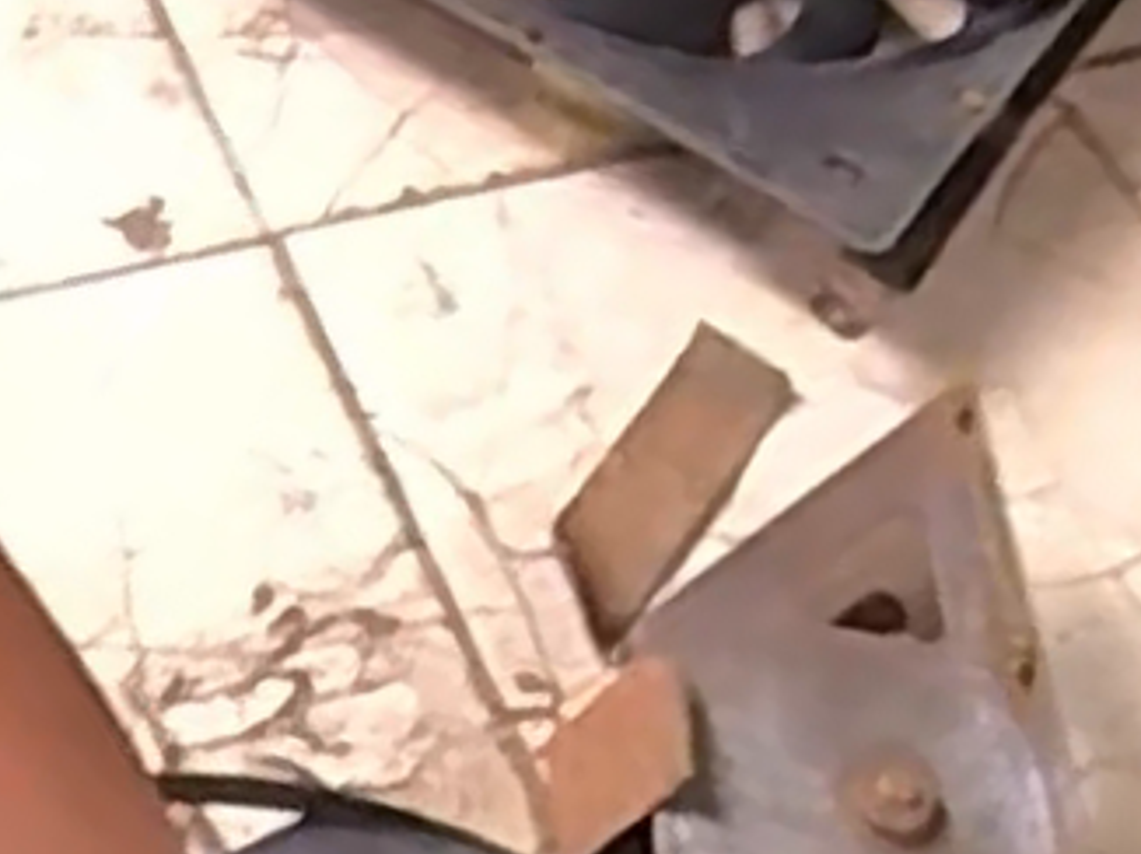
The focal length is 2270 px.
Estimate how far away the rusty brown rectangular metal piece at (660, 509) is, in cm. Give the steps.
Endpoints: (760, 356), (577, 602)
Physical size ≈ 12.7 cm
Size in the image = √((760 − 577)² + (602 − 356)²) = 307 px
Distance = focal length × physical size / size in the image = 2270 × 12.7 / 307 = 93.9 cm
